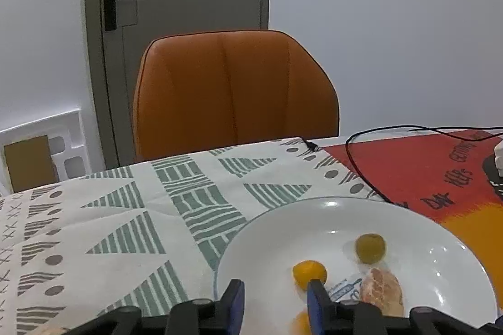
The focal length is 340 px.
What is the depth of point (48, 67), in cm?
115.7
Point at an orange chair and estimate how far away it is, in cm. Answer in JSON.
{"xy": [233, 90], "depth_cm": 72.2}
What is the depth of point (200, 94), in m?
0.664
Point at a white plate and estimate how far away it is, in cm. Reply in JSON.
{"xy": [455, 262], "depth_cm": 24.9}
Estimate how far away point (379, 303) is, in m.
0.220
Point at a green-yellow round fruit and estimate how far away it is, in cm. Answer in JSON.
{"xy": [369, 247], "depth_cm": 27.5}
